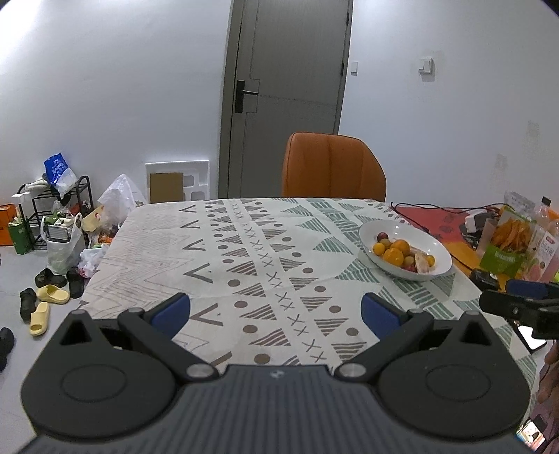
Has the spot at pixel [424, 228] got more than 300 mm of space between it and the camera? Yep
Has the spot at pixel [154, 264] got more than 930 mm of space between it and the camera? Nope
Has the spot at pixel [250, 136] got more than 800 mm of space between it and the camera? Yep
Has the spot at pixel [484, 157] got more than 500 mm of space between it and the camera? Yep
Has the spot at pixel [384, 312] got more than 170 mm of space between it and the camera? Nope
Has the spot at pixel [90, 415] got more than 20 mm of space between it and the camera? Yep
